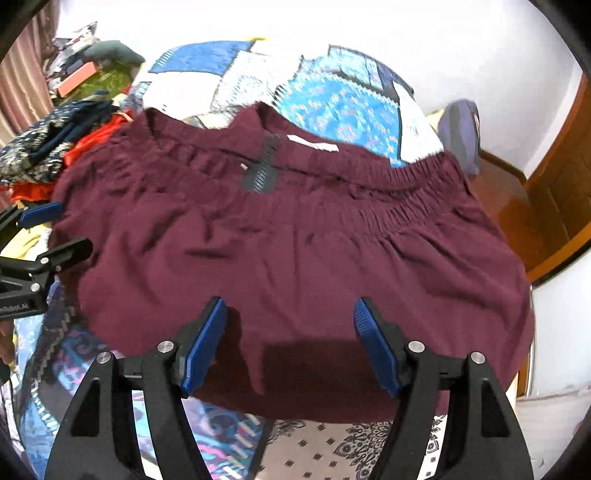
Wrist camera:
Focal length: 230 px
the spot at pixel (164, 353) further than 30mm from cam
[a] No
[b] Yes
[b] Yes
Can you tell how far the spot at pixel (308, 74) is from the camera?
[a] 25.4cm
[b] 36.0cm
[b] 36.0cm
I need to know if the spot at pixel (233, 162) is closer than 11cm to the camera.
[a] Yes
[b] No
[b] No
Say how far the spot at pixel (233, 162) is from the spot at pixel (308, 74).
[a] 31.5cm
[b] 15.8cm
[a] 31.5cm
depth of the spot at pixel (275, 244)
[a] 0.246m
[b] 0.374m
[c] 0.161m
[c] 0.161m
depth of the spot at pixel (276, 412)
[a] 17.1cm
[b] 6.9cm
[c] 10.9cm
[c] 10.9cm
